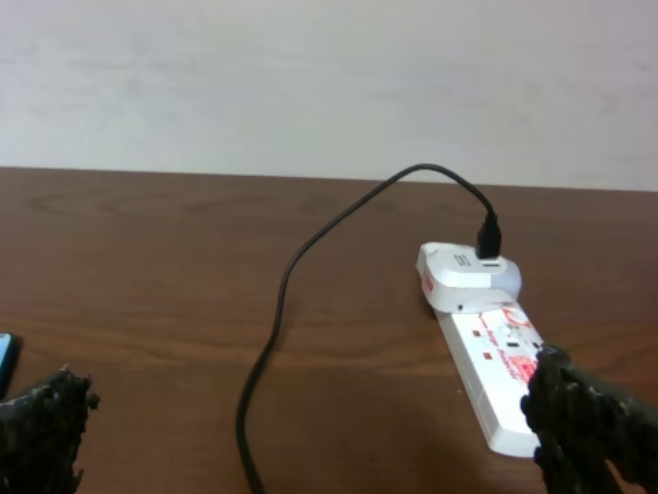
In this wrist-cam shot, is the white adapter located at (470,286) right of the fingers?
yes
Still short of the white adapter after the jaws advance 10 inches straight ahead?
no
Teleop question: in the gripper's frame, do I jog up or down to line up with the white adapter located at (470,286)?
down
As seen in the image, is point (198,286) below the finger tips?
no
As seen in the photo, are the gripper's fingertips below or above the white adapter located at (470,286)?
below
